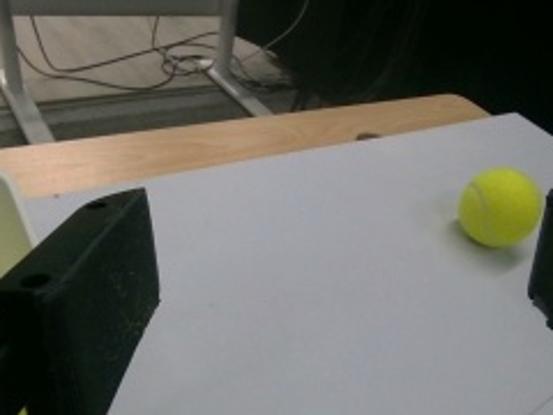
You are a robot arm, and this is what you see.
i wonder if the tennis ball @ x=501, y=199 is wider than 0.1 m No.
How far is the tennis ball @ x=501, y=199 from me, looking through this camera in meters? 0.396 m.
